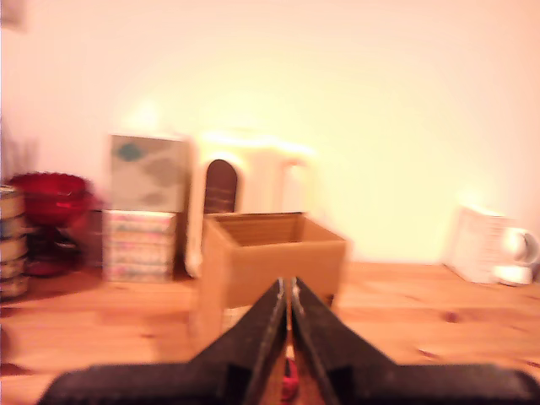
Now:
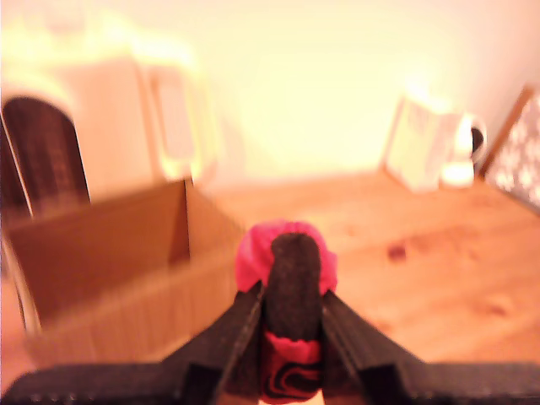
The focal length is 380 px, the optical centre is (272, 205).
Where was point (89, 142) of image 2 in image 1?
[248, 188]
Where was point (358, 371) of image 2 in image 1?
on the gripper
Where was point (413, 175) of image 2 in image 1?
[468, 263]
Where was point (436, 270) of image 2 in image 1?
[484, 332]
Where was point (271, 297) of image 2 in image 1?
on the gripper
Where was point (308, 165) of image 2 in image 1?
[378, 244]
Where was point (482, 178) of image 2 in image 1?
[533, 280]
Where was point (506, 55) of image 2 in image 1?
out of view
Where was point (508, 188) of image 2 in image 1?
out of view
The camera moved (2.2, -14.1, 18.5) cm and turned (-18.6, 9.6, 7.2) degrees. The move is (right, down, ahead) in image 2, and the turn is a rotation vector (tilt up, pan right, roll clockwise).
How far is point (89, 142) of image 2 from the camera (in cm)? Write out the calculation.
Same point in image 1: (248, 188)
Lens distortion: small
Corrected for the turn = (248, 188) rotated by (18.6, -9.6, -7.2) degrees = (168, 64)
Disparity in x = 168 − 89 = 79 px
Pixels from centre = 168 − 272 = -104 px
Depth = (focal length × move right − pixels from centre × move ahead) / disparity = (380 × 2.2 − (-104) × 18.5) / 79 = (836 − (-1924)) / 79 = 2760 / 79 = 34.9 cm
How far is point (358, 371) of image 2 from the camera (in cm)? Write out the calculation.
Same point in image 1: it moves with the camera, so can't triangulate
Depth ≈ 7.2 cm
